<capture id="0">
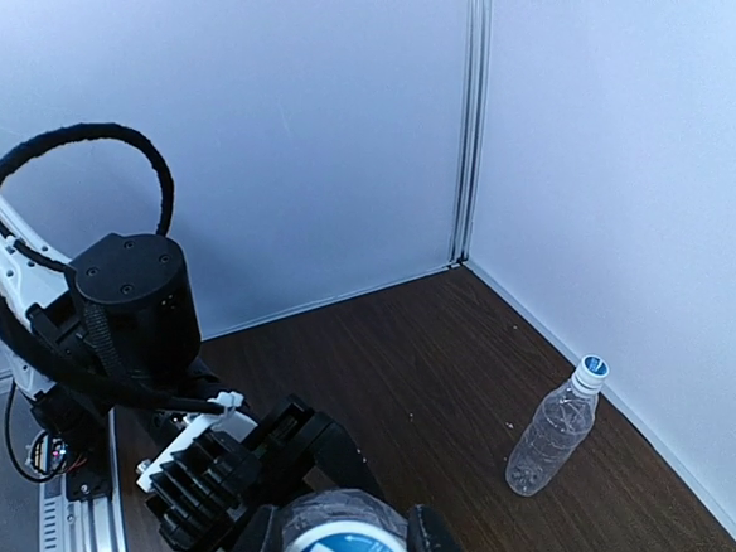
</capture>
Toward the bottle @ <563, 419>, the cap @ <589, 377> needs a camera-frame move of 0 inches to the left, 2 inches down and 1 inch forward.
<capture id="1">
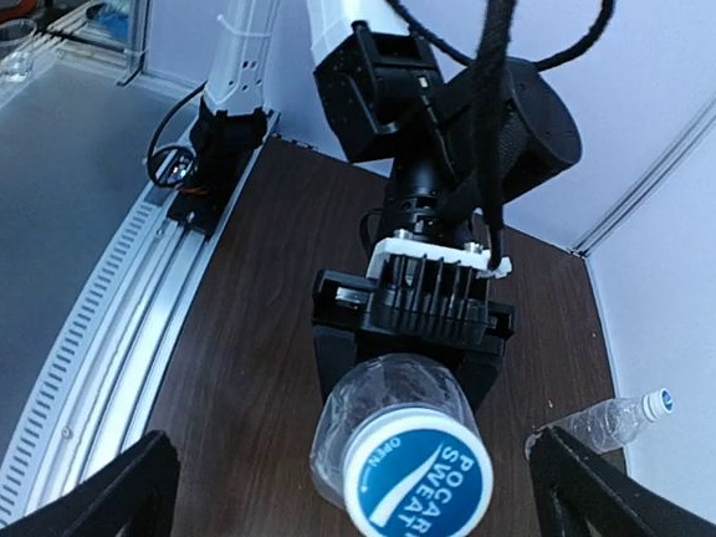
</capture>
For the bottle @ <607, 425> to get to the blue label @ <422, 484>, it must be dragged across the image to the left.
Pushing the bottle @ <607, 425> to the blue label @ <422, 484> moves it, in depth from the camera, closer
